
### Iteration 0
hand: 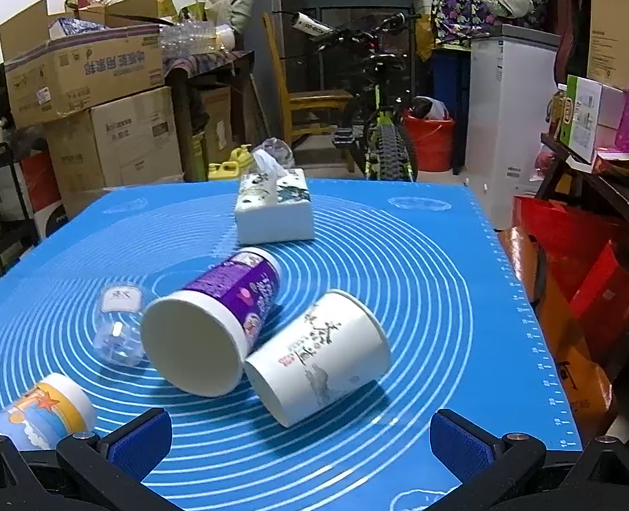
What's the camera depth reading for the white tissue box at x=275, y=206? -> The white tissue box at x=275, y=206 sits about 457mm away.
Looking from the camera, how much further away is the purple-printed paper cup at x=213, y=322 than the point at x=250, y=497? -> Roughly 44mm farther from the camera.

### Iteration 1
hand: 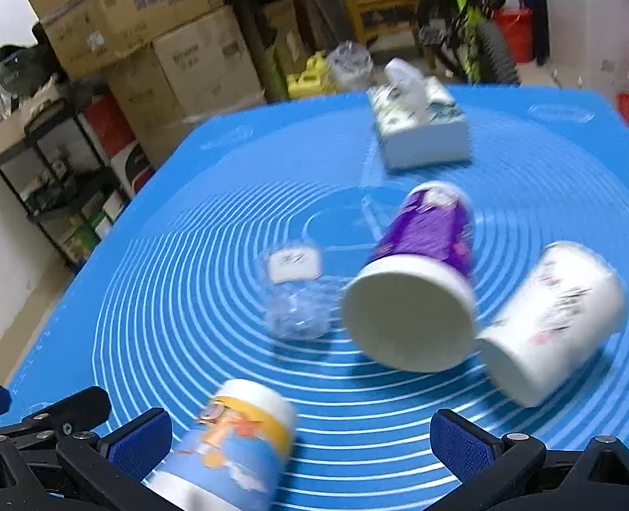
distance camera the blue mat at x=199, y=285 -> Its depth is about 358mm.
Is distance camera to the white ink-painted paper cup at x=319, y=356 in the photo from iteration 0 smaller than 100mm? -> no
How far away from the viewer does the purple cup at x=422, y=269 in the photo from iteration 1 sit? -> Looks like 197mm.
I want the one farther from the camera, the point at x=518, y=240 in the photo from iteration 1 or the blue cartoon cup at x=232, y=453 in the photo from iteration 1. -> The more distant is the point at x=518, y=240 in the photo from iteration 1.
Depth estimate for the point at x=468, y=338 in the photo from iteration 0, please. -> Depth: 315mm.
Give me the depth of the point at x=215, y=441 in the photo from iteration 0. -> Roughly 237mm from the viewpoint.
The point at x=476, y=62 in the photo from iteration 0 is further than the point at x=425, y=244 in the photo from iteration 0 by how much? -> Estimated 1141mm.
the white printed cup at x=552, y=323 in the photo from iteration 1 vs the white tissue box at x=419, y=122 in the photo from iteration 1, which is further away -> The white tissue box is further.
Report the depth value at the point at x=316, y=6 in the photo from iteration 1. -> Looks like 1759mm.
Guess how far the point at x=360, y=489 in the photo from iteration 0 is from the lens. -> Close to 203mm.
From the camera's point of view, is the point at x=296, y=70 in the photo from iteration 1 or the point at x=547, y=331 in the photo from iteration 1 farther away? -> the point at x=296, y=70 in the photo from iteration 1
